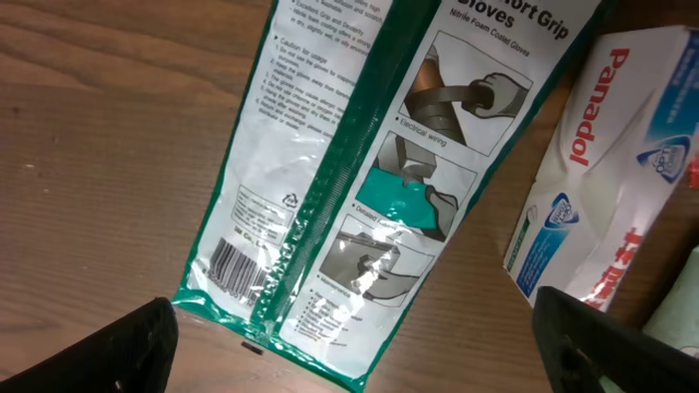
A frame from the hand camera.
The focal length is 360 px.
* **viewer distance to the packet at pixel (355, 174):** 17.9 cm
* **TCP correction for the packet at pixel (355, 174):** Right: 0.4 cm / up: 0.7 cm
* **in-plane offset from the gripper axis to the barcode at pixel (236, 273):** Left: 6.6 cm / down: 5.9 cm
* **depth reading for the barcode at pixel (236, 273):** 21.0 cm
